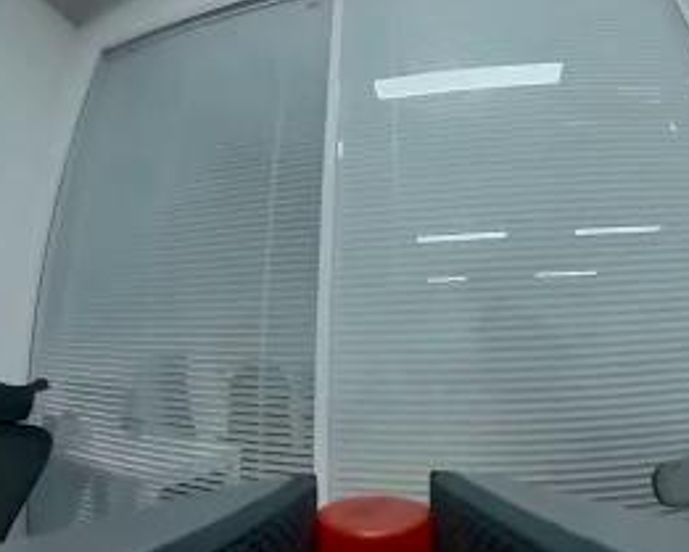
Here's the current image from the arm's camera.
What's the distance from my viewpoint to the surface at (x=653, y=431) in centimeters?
~69 cm

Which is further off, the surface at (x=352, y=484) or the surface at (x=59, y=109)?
the surface at (x=59, y=109)

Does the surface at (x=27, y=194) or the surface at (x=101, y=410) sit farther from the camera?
the surface at (x=27, y=194)

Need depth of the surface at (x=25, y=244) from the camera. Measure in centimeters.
~127 cm

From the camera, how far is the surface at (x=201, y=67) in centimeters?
~130 cm

